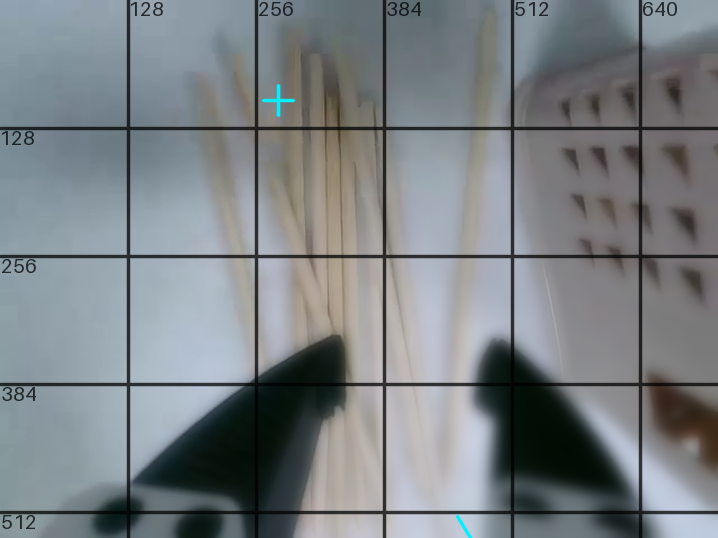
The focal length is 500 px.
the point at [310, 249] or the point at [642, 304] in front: the point at [642, 304]
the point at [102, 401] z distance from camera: 7.7 inches
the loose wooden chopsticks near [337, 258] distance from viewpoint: 7.9 inches
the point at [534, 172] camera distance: 7.9 inches
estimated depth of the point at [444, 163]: 7.8 inches
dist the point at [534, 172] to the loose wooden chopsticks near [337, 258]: 3.3 inches
